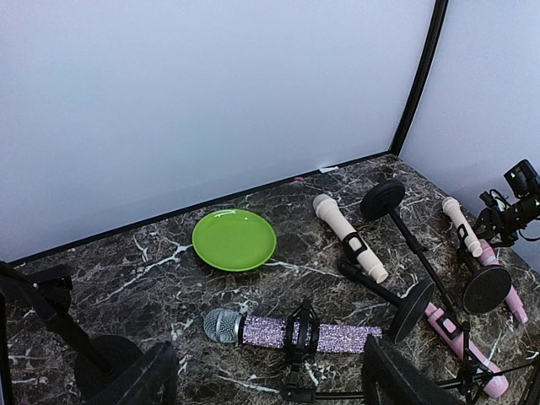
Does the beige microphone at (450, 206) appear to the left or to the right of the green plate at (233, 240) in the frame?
Right.
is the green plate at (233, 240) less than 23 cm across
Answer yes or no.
Yes.
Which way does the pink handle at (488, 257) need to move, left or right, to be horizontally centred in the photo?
Left.
